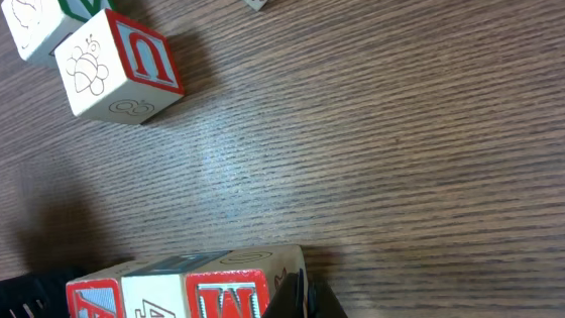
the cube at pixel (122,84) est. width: 41 millimeters
